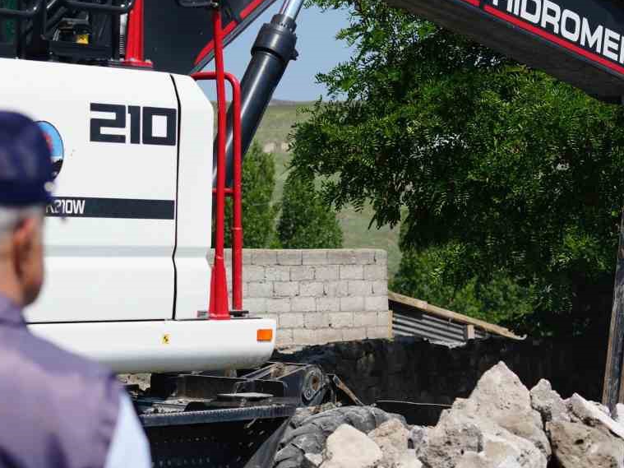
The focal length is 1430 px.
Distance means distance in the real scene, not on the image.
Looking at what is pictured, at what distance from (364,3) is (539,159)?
3.08 meters

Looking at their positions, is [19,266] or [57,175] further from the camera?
[57,175]

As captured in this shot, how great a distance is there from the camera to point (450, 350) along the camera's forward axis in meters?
16.7

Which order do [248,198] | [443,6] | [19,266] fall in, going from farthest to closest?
[248,198], [443,6], [19,266]

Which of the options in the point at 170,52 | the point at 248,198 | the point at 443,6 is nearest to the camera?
the point at 170,52

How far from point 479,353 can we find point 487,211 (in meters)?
2.02

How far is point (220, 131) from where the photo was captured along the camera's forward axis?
20.5 feet

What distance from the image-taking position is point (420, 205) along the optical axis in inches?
638

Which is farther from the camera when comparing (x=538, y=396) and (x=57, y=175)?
(x=538, y=396)

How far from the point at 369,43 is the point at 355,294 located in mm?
4422

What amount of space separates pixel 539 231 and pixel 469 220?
0.80m

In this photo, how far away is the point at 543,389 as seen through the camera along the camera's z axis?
734 centimetres

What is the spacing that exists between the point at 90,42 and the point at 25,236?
14.0 feet

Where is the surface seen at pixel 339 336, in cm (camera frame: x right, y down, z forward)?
(39, 142, 1982)

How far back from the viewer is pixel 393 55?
54.4 ft

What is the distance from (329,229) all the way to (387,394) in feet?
98.1

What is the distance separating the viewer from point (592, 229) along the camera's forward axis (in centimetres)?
1501

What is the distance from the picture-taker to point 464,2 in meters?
8.40

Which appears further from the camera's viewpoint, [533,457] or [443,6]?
[443,6]

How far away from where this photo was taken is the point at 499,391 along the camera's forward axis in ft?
23.8

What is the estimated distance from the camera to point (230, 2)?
280 inches

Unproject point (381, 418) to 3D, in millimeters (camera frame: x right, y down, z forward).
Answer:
(367, 966, 7507)

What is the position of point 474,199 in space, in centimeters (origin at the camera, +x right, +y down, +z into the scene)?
(177, -37, 1556)
